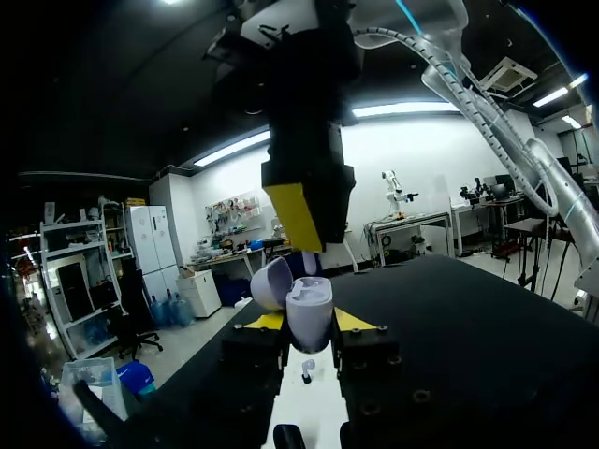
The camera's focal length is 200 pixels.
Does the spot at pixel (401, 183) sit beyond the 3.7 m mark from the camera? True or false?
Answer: false
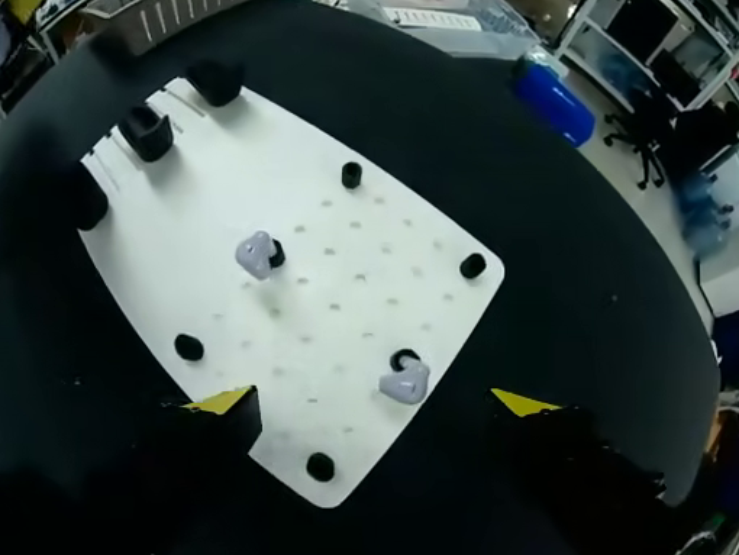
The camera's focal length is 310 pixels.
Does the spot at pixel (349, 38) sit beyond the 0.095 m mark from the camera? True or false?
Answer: true
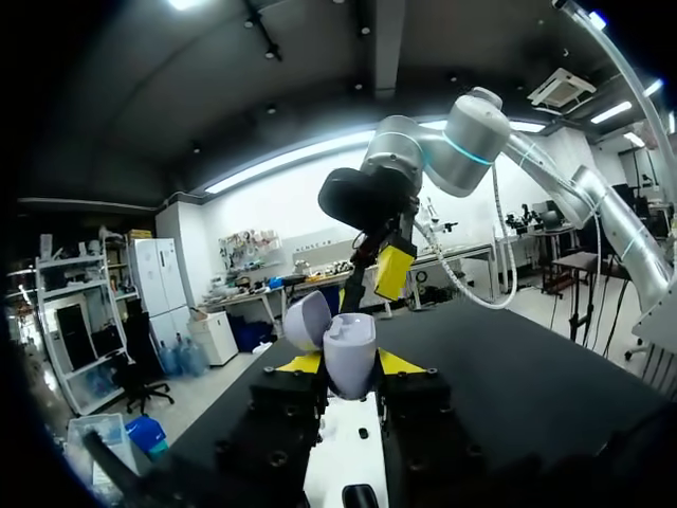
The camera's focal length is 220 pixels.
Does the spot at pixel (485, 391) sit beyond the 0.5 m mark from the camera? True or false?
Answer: false
